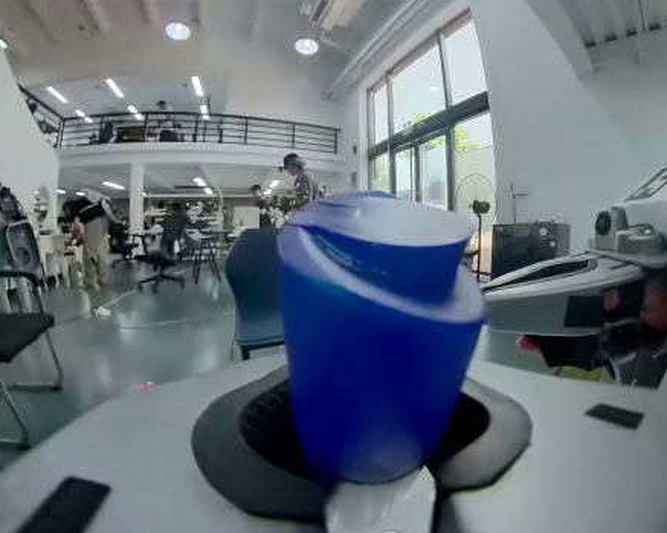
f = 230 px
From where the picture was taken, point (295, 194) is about 2.60 m away.
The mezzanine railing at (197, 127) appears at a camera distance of 4.79 m.
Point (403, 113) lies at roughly 4.06 m from the camera.
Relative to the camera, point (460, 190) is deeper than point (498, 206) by 0.73 m.
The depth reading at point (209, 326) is 1.94 m.
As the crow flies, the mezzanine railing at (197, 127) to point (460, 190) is 6.13 m.
